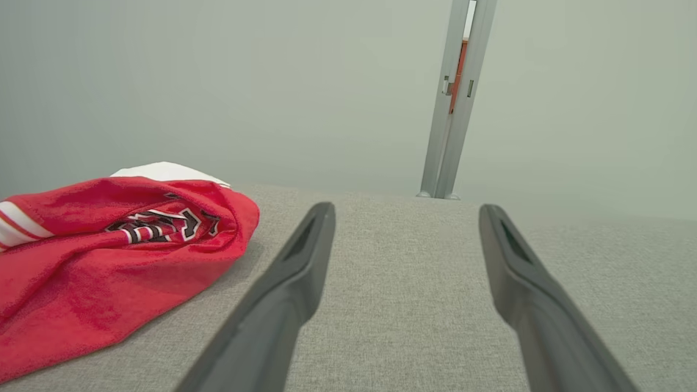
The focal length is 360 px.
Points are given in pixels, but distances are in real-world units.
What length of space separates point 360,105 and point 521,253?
2.261ft

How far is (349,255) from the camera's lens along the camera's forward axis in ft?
1.18

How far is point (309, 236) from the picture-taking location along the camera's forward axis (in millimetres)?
94

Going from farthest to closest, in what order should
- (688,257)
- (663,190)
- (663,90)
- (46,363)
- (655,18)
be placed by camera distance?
(663,190) > (663,90) > (655,18) > (688,257) > (46,363)

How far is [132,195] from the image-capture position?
303 mm

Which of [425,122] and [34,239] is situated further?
[425,122]

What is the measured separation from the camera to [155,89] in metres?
0.75

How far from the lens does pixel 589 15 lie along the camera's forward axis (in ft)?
2.10

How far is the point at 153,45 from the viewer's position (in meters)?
0.71

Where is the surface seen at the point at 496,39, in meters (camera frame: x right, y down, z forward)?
(0.290, -0.310, 0.672)

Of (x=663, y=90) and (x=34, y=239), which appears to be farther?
(x=663, y=90)

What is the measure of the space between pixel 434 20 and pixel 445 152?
26.9cm

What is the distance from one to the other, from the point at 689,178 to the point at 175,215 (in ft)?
3.60

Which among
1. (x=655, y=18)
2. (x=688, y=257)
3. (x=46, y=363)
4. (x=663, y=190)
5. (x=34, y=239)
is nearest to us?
(x=46, y=363)

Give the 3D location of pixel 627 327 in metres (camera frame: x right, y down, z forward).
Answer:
(0.247, 0.118, 0.286)

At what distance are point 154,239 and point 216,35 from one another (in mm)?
523

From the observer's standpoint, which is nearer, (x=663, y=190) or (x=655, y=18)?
(x=655, y=18)

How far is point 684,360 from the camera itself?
0.26 m

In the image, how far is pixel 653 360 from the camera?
25.7 centimetres

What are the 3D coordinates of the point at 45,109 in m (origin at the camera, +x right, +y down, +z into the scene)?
(-0.614, -0.176, 0.779)

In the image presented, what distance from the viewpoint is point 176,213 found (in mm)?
306

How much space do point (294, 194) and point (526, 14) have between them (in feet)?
1.84

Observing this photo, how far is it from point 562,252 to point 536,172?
0.47 meters
